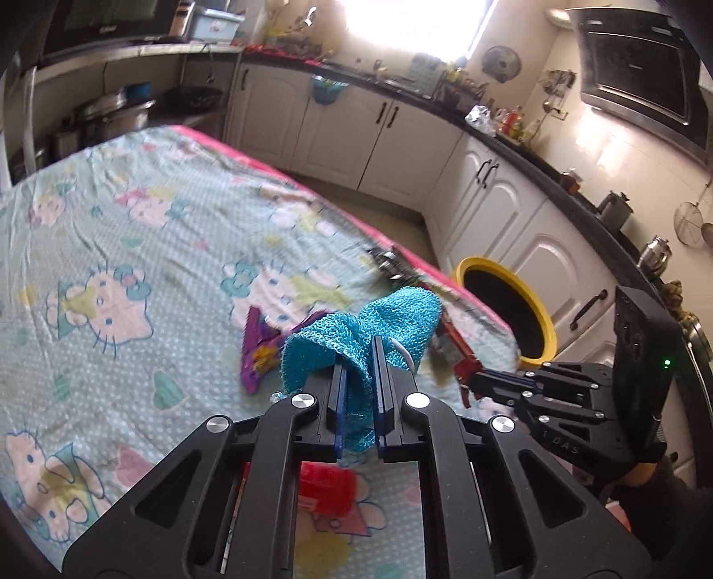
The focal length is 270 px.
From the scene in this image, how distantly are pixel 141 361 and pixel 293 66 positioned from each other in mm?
1460

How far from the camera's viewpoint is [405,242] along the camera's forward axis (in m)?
1.512

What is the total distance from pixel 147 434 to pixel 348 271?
0.826ft

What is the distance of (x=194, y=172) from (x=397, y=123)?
1231 millimetres

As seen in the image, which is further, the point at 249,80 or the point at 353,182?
the point at 353,182

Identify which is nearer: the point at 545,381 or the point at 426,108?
the point at 545,381

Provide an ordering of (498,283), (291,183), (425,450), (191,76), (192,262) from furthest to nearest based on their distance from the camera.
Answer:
1. (191,76)
2. (498,283)
3. (291,183)
4. (192,262)
5. (425,450)

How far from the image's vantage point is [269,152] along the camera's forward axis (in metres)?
1.392

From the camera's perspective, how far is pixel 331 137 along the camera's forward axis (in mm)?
1331

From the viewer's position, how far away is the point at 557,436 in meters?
0.113

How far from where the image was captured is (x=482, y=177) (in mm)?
1028

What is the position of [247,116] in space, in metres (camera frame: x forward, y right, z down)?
(1.221, -0.595, -0.920)

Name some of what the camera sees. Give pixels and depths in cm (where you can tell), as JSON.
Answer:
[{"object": "purple wrapper", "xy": [256, 343], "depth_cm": 19.0}, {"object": "blue knitted cloth", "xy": [388, 325]}]

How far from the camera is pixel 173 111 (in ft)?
2.974

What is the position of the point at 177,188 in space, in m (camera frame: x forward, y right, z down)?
(0.301, -0.244, -0.130)

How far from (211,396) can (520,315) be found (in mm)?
626

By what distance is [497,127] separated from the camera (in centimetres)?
127.4

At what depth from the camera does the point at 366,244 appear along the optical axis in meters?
0.355
